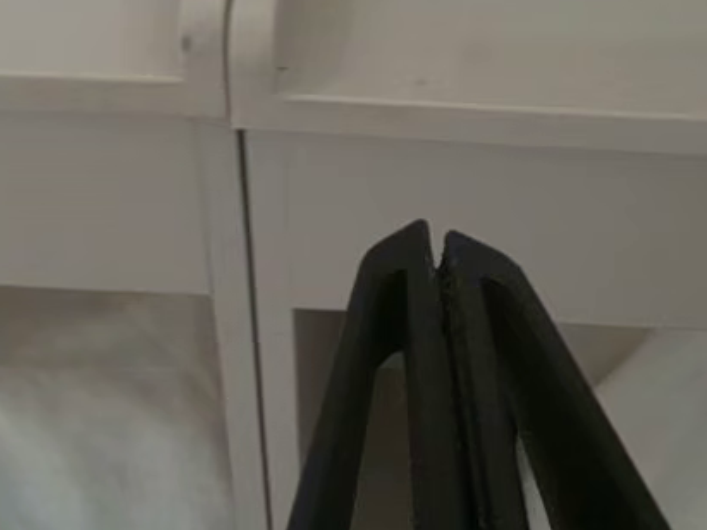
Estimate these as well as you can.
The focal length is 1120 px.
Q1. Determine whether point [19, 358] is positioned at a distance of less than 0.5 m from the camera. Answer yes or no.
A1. No

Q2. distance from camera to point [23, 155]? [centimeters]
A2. ~40.6 cm

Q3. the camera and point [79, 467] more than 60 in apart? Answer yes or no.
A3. No

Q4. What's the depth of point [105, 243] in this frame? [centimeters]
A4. ~43.5 cm

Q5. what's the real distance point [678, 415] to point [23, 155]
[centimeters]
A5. ~37.5 cm

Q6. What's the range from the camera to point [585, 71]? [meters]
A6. ~0.390 m

